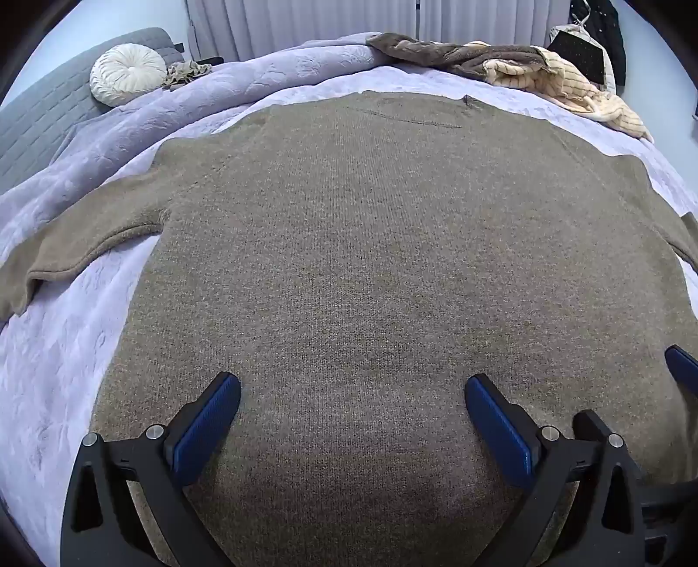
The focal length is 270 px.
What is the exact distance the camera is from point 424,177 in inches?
6.30

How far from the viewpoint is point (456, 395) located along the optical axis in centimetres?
9.3

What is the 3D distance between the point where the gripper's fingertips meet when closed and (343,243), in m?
0.06

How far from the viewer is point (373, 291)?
0.384ft

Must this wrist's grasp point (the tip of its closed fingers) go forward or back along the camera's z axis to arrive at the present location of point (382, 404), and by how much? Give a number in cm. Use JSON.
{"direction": "back", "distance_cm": 3.7}

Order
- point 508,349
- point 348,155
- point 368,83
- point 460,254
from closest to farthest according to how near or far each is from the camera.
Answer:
point 508,349 → point 460,254 → point 348,155 → point 368,83

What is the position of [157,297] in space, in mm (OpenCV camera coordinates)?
(-101, 0, 114)

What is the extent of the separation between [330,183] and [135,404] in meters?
0.16

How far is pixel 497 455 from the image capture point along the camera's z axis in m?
0.07

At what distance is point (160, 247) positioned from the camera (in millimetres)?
130

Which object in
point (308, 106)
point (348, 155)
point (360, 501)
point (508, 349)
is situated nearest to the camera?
point (360, 501)

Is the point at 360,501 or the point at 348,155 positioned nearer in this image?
the point at 360,501

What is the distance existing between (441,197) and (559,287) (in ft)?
0.28

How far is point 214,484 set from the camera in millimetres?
76

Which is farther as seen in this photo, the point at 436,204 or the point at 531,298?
the point at 436,204

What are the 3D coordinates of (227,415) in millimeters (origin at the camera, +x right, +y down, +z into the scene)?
(-46, 44, 87)

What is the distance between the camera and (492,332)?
0.10 metres

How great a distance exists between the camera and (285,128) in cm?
20.6

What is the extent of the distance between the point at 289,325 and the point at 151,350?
0.230 feet

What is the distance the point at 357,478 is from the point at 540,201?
7.72 inches

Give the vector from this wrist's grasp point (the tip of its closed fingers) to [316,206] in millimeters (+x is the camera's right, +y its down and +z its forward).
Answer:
(-19, -87, 16)

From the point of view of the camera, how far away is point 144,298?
4.47 inches

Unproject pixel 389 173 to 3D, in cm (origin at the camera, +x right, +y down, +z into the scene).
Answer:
(2.5, -8.1, 16.2)

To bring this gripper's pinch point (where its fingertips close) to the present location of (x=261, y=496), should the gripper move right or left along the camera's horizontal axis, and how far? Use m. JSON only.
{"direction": "left", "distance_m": 0.032}

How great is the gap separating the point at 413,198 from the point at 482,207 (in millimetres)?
43

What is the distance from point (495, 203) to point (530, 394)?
117 mm
